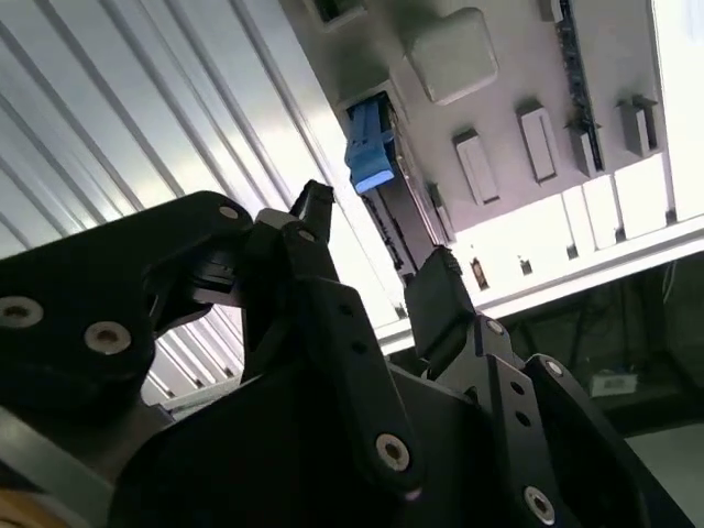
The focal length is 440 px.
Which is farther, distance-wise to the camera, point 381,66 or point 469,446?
point 381,66

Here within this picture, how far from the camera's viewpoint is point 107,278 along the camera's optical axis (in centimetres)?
7.2

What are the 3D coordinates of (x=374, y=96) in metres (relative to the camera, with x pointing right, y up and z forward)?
(0.015, 0.104, 0.273)

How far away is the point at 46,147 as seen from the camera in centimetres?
34.7

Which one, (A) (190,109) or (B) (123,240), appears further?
(A) (190,109)

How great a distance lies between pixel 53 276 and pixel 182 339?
40.9 cm

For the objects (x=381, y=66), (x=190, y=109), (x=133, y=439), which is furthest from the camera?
(x=190, y=109)

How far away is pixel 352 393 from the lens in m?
0.069

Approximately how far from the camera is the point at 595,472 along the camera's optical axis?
9.0cm

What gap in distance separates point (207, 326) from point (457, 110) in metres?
0.307

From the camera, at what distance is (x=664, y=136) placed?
0.959 feet

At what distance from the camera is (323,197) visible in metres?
0.141

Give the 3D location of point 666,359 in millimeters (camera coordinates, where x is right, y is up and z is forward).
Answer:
(1122, -345, 1532)

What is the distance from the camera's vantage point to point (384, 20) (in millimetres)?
285

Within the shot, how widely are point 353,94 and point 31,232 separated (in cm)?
31.9

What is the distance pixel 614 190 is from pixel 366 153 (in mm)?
261

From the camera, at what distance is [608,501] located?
0.279 feet

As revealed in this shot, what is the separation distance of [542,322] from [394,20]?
1373 millimetres

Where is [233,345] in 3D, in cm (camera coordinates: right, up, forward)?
(-12.0, -8.7, 45.0)

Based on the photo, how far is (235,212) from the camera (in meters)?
0.105

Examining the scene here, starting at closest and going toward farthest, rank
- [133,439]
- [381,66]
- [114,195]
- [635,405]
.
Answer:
[133,439] < [381,66] < [114,195] < [635,405]

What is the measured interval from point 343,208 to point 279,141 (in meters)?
0.074

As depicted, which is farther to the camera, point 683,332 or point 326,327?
point 683,332
